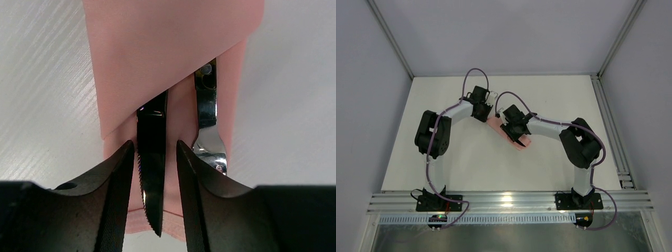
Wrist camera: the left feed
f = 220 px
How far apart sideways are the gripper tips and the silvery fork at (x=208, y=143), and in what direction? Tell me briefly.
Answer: About 37 millimeters to the right, I think.
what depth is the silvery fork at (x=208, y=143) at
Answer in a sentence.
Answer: Its depth is about 148 millimeters.
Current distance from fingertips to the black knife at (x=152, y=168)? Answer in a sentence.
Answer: The gap is 16 millimeters.
